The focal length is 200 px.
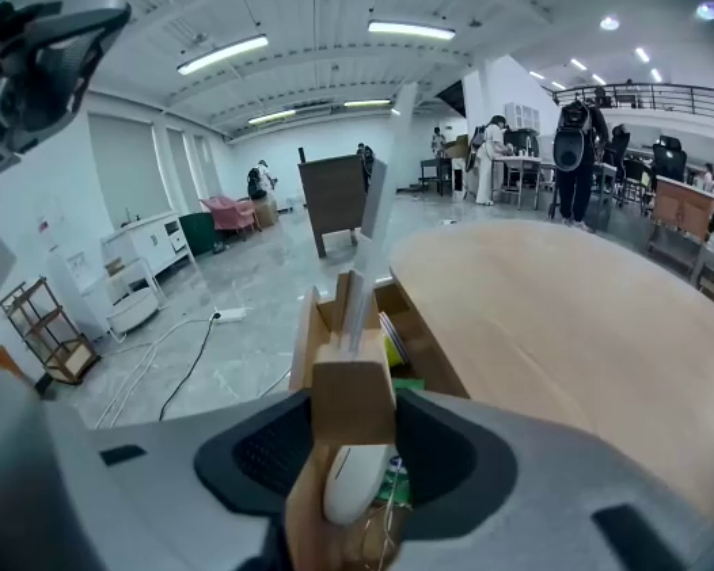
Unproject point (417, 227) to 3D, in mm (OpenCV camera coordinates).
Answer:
(667, -646, 2154)

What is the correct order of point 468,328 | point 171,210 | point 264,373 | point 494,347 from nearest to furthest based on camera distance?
point 494,347
point 468,328
point 264,373
point 171,210

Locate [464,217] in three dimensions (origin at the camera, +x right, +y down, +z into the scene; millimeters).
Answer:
(1359, -857, 2328)

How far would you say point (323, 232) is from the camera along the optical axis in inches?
63.14

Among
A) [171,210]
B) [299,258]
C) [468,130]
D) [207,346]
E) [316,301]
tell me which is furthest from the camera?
[468,130]

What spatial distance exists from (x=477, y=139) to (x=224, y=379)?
412.2 cm

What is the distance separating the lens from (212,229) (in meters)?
2.84

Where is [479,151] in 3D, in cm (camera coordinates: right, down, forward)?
(196.2, -214.7, 262.1)

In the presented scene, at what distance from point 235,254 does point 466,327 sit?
9.291ft

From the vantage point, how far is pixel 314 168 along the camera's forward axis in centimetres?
136.3

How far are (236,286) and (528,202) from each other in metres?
4.24

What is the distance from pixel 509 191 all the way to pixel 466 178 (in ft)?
2.84

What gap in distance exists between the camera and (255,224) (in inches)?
143.89

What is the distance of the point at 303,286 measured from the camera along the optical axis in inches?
50.46

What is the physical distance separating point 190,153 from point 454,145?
582.0cm

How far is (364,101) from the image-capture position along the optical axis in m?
4.08

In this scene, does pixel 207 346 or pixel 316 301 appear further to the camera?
pixel 207 346

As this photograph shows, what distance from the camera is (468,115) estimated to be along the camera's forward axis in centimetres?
313.6

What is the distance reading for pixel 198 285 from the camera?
64.40 inches

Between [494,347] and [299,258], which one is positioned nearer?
[494,347]

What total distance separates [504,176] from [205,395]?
4.73 meters

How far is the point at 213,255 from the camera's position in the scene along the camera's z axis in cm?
262.3

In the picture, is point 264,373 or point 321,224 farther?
point 321,224
